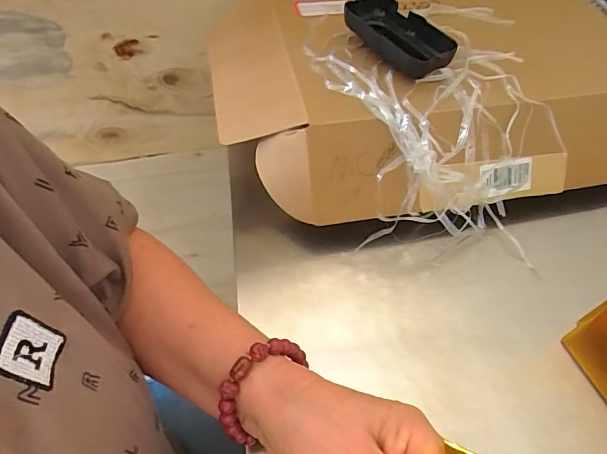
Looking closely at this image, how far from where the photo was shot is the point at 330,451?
21.2cm

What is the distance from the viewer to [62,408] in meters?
0.20

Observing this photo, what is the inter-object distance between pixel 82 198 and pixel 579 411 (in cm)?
35.5

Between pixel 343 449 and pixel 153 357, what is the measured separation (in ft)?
0.51

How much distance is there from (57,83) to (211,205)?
33.3 centimetres

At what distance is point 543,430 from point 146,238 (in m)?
0.32

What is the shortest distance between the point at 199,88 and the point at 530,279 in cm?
49.4

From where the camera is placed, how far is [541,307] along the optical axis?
347 millimetres

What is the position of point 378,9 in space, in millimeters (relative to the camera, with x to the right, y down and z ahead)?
(73, -211, 431)

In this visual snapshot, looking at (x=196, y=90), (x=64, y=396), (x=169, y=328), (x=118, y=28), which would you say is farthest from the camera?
(x=196, y=90)

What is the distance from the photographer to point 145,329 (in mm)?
305

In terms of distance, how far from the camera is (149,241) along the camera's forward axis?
0.35m

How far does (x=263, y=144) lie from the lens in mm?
373

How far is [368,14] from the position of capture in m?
0.43

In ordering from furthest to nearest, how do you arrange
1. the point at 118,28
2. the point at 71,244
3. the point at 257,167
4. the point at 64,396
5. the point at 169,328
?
the point at 118,28
the point at 257,167
the point at 169,328
the point at 71,244
the point at 64,396

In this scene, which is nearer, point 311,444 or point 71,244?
point 311,444

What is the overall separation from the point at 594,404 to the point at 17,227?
37.0 cm

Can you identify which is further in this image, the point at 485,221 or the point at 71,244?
the point at 485,221

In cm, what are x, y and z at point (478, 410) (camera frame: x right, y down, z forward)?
(12.2, 12.8, 29.6)

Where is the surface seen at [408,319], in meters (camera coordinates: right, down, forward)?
(0.083, 0.073, 0.339)

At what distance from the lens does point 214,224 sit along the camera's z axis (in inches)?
34.64

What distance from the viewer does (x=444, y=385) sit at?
0.31 meters
